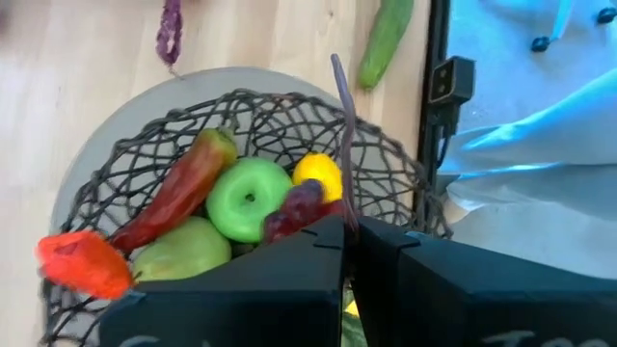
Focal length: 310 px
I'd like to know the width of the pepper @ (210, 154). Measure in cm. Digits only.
3.3

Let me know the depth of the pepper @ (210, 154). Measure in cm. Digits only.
24.6

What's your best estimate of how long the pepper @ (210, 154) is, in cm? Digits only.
12.4

